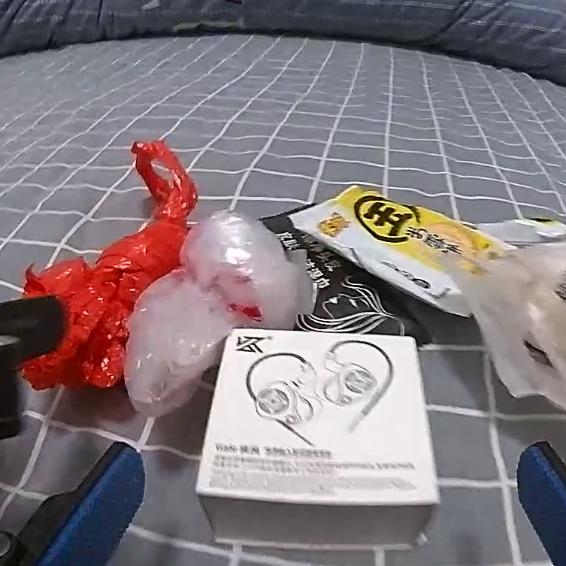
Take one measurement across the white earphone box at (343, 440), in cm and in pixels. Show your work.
Actual size: about 6.9 cm
Edges: (206, 435), (431, 444)
Apparent size = sqrt((431 - 206)^2 + (444 - 435)^2) = 225 px
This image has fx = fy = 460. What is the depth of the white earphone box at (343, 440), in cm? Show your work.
Distance from the camera = focal length * actual size / apparent size = 460 * 6.9 / 225 = 14.1 cm
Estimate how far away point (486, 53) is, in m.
0.70
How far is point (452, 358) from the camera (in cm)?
21.8
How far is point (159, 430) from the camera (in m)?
0.18
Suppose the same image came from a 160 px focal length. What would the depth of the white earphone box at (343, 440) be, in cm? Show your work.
Distance from the camera = focal length * actual size / apparent size = 160 * 6.9 / 225 = 4.9 cm
